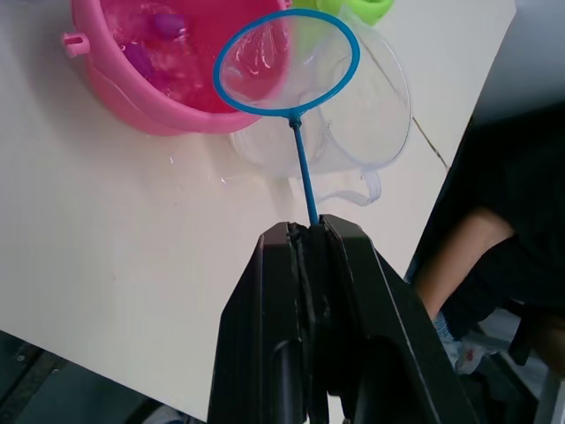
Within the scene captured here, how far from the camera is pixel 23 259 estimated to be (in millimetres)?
196

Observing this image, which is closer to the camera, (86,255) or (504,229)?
(86,255)

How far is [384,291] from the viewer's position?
6.1 centimetres

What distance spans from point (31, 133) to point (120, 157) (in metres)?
0.049

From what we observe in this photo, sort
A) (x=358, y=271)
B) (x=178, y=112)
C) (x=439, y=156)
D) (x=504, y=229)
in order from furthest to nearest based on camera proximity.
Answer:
(x=504, y=229)
(x=439, y=156)
(x=178, y=112)
(x=358, y=271)

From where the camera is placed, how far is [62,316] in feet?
0.674

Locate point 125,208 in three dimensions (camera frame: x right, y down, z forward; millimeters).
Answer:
(-104, 0, 229)

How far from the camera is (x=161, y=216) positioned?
9.54 inches

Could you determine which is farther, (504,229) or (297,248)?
(504,229)

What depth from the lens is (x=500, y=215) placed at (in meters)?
0.792

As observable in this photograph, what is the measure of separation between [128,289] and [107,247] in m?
0.031

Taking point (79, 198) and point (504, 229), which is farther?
point (504, 229)

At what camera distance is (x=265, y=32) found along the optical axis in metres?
0.184

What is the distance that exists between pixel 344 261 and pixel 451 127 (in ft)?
1.638

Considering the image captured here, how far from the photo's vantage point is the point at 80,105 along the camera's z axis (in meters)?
0.213

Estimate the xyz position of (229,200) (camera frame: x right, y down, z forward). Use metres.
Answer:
(-0.042, -0.006, 0.274)

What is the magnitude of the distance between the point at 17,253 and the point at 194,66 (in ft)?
0.514

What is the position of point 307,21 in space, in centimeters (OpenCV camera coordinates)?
(1.3, -9.6, 17.7)

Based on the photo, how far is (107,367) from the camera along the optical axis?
22.0 cm

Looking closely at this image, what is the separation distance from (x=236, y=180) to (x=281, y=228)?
198mm

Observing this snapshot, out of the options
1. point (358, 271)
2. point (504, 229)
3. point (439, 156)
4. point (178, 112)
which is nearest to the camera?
point (358, 271)

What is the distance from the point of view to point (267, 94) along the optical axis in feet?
0.597

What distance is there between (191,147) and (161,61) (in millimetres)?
61
